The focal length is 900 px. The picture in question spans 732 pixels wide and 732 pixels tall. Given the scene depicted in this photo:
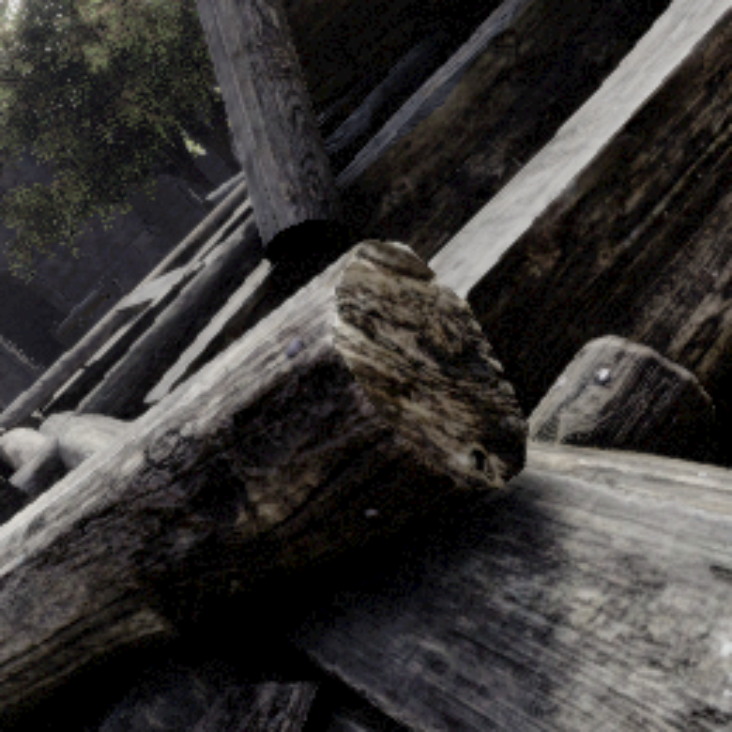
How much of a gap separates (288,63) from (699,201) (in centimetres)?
293

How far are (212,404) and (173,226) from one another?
2623cm

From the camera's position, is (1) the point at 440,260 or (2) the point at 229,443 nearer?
(2) the point at 229,443

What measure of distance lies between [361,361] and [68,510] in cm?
75

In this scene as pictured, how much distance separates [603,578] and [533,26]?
4853mm

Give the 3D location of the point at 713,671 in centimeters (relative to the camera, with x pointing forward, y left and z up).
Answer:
(107, -44, -38)

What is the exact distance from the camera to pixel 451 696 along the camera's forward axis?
1.31 meters

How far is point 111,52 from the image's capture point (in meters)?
16.8

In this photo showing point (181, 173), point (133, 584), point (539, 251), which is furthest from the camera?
point (181, 173)

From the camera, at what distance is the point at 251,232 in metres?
6.42

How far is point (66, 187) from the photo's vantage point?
712 inches

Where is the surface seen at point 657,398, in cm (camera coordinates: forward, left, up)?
(175, -59, -7)

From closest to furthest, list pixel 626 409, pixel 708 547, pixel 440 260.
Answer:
pixel 708 547 < pixel 626 409 < pixel 440 260

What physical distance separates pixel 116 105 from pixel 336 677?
57.5 ft

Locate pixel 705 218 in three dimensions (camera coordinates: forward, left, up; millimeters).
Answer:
(2625, -1031, 443)

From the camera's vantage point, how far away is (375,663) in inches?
57.5

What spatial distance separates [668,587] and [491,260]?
4.23 ft

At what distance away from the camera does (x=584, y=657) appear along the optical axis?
121 centimetres

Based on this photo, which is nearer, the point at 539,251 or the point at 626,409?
the point at 626,409

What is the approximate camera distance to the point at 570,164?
2527 mm

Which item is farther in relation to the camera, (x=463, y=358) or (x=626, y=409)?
(x=626, y=409)

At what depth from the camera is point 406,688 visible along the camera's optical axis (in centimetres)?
138

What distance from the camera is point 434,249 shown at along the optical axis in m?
4.97
